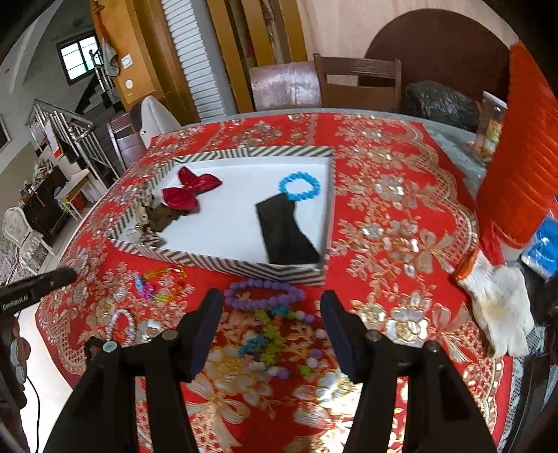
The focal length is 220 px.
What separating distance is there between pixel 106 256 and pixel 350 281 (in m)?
0.399

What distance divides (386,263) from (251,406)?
201mm

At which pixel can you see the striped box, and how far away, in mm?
(223, 260), 210 mm

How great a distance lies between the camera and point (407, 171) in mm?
303

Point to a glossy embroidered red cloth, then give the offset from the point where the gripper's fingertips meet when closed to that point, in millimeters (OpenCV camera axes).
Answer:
(384, 216), offset (150, -65, 124)

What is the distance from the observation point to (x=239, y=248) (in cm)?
26.1

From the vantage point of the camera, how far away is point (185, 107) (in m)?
1.070

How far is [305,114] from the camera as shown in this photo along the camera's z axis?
0.505 metres

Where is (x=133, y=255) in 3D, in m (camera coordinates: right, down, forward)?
(-0.222, 0.027, 0.296)

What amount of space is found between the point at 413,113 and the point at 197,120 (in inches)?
47.18

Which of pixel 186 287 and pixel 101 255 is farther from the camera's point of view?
pixel 101 255

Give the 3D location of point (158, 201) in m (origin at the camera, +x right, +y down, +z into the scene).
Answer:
(-0.216, -0.072, 0.370)

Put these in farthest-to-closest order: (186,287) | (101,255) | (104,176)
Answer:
(104,176)
(101,255)
(186,287)

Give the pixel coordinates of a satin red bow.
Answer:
(190,190)

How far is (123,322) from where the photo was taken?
0.220m

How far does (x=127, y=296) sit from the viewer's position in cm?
24.6

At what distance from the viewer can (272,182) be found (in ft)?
1.097

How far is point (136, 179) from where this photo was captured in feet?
1.587

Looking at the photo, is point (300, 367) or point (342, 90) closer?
point (300, 367)

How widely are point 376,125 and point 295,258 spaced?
44.6 centimetres

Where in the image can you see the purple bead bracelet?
[262, 294]
